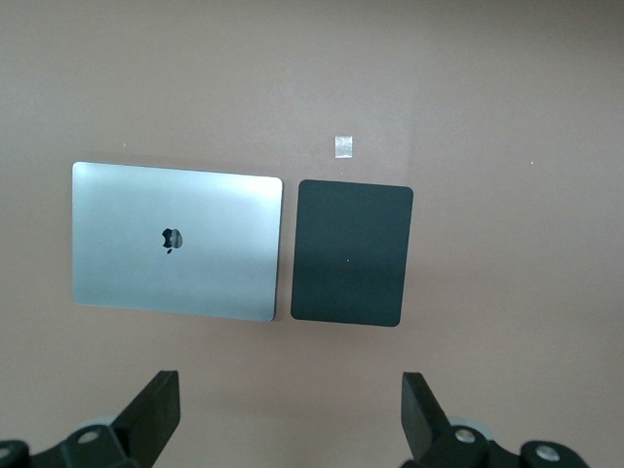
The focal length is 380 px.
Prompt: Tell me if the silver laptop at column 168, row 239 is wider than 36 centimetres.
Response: No.

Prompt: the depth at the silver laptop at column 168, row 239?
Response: About 54.7 centimetres from the camera.

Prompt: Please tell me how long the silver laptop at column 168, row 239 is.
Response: Roughly 30.1 centimetres at its longest.

